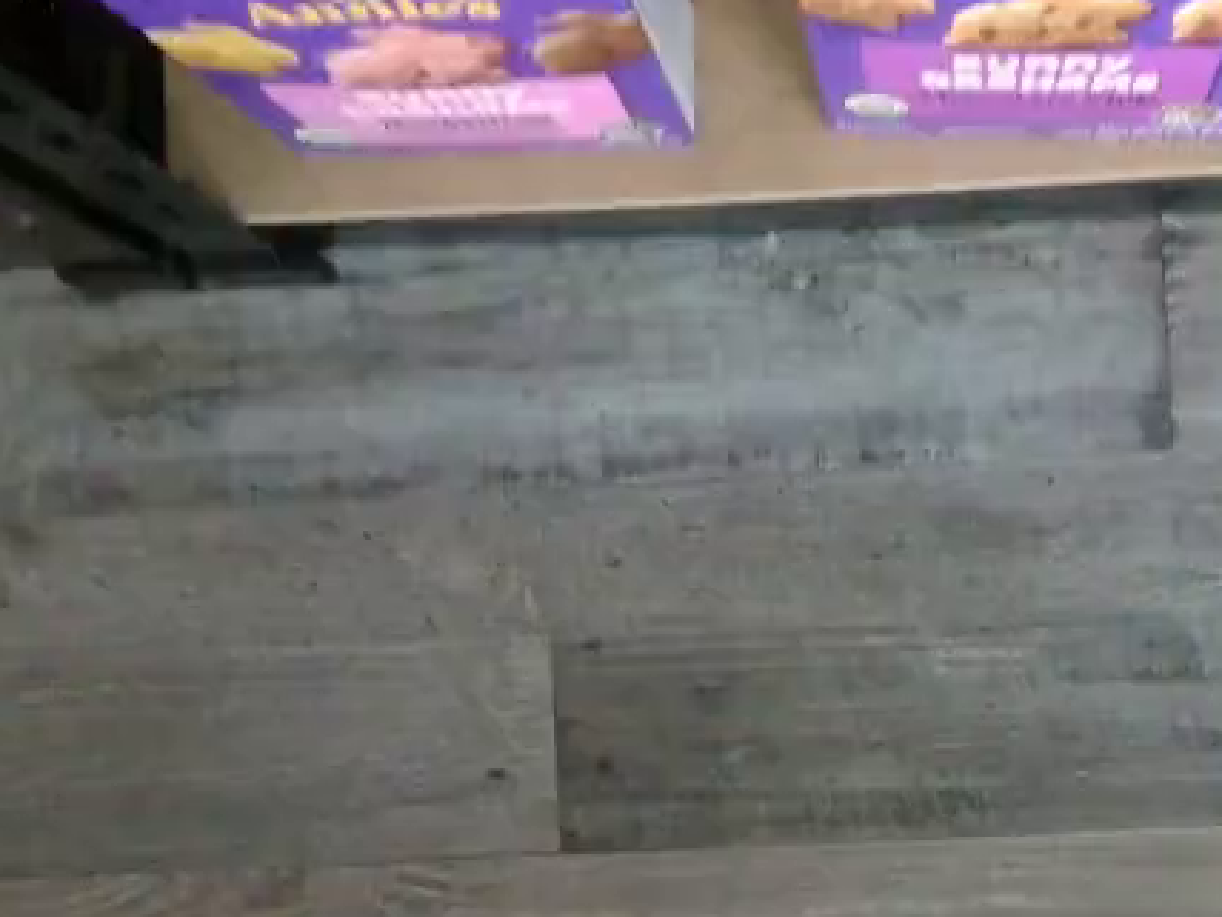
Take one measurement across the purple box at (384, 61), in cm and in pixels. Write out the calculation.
Physical span ≈ 15.4 cm
Opposite edges: (178, 61), (692, 61)
Span in pixels = 692 - 178 = 514 px
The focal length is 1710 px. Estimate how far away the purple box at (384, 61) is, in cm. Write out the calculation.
Distance = focal length * physical span / span in pixels = 1710 * 15.4 / 514 = 51.2 cm
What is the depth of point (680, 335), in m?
0.663
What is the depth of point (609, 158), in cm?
59.3
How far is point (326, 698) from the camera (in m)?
0.671
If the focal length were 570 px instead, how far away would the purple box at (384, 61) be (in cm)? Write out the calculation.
Distance = focal length * physical span / span in pixels = 570 * 15.4 / 514 = 17.1 cm
